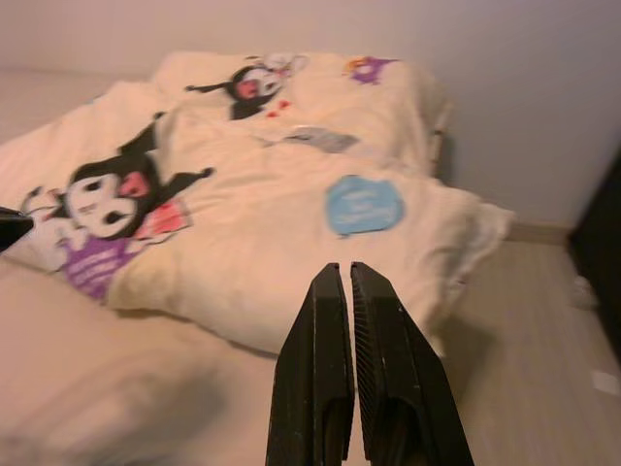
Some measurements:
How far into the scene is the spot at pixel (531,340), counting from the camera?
932 millimetres
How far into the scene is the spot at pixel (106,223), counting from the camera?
464 millimetres
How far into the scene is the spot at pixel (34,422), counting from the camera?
377 millimetres
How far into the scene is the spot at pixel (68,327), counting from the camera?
451 millimetres
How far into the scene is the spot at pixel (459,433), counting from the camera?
64 millimetres
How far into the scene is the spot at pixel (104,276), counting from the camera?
440 millimetres
